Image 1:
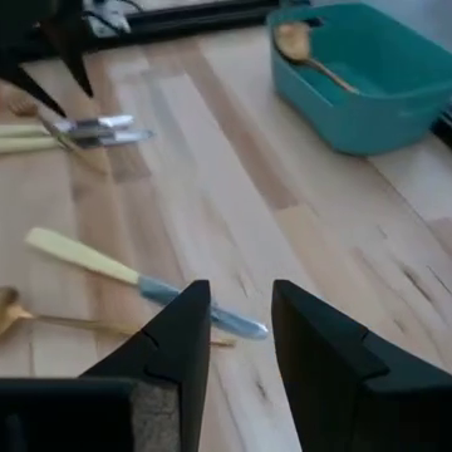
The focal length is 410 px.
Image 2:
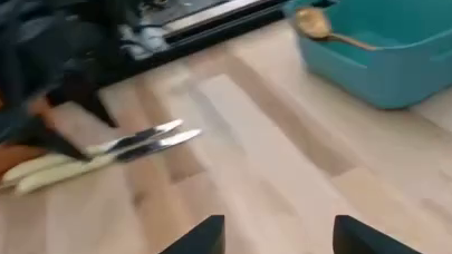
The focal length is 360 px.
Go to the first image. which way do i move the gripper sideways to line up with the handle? left
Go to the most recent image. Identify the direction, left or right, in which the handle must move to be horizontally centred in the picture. right
